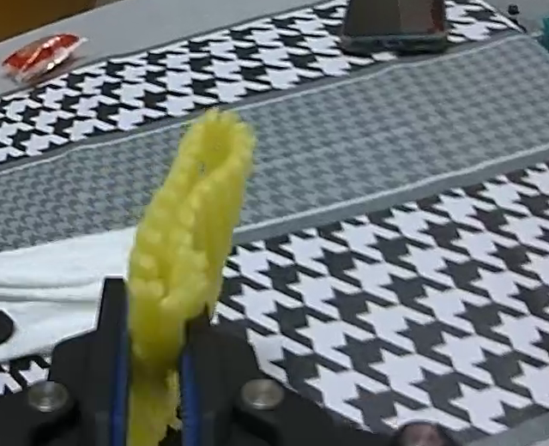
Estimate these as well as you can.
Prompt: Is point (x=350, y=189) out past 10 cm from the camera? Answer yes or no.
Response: yes

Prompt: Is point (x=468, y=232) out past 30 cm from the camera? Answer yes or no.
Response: no

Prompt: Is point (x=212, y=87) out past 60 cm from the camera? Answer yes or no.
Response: no

